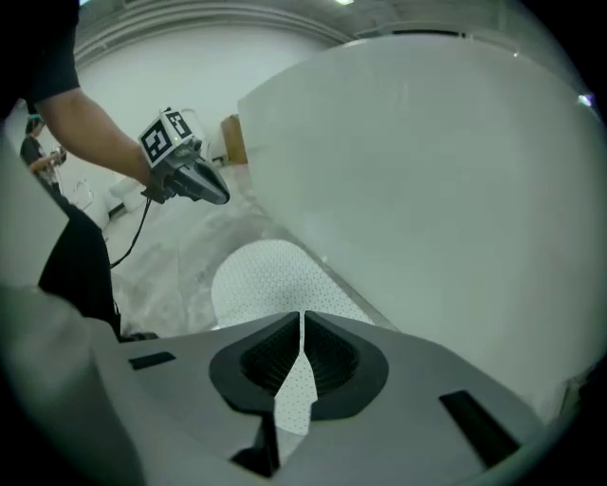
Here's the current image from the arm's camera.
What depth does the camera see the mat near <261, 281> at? 47.9cm or so.
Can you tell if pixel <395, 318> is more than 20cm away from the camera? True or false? true
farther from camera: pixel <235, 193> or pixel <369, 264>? Pixel <235, 193> is the more distant one.
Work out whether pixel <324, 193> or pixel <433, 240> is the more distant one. My answer is pixel <324, 193>.
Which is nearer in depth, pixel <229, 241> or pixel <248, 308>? Pretty sure it's pixel <248, 308>.
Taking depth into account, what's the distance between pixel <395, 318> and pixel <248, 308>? They're about 44.1cm apart.
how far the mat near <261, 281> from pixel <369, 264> It's about 35.1cm.
